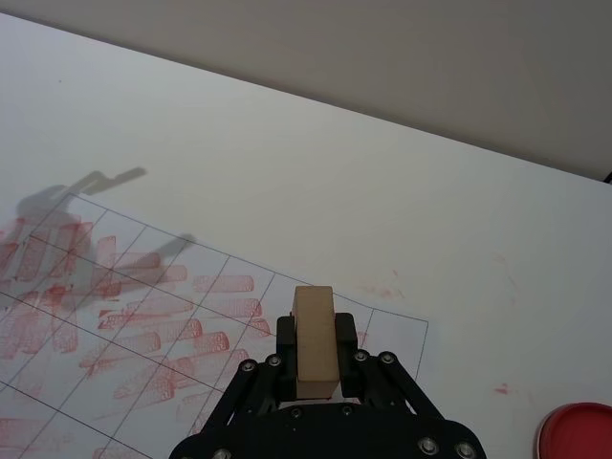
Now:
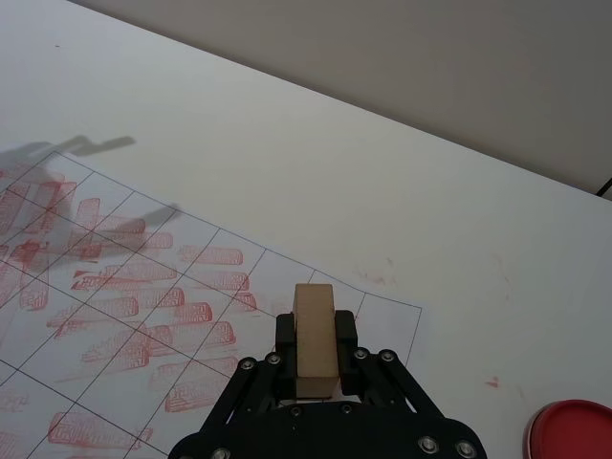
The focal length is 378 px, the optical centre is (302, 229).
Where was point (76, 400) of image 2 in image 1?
[112, 435]
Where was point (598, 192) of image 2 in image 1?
[605, 179]
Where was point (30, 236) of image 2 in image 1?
[55, 280]
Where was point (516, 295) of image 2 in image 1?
[524, 298]
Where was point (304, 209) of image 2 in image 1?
[309, 229]
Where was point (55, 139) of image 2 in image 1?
[68, 180]
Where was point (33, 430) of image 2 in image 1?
out of view
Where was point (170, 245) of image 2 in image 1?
[184, 277]
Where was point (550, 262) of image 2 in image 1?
[557, 261]
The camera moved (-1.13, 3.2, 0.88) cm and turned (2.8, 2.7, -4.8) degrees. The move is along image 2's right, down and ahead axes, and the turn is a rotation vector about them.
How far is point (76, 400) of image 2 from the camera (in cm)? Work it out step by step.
Match in image 1: (112, 435)
Lens distortion: small
With the camera's turn undone = (112, 435) rotated by (-2.8, -2.7, 4.8) degrees = (65, 447)
Parallax in y = 447 - 400 = 47 px
Pixels from centre = 447 - 229 = 218 px
Depth = (focal length × move down - pixels from centre × move ahead) / parallax = (378 × 3.2 - 218 × 0.88) / 47 = (1209.6 - 191.84) / 47 = 1017.76 / 47 = 21.7 cm
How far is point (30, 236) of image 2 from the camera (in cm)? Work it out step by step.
Match in image 1: (55, 280)
Lens distortion: small
With the camera's turn undone = (55, 280) rotated by (-2.8, -2.7, 4.8) degrees = (23, 278)
Parallax in y = 278 - 236 = 42 px
Pixels from centre = 278 - 229 = 49 px
Depth = (focal length × move down - pixels from centre × move ahead) / parallax = (378 × 3.2 - 49 × 0.88) / 42 = (1209.6 - 43.12) / 42 = 1166.48 / 42 = 27.8 cm
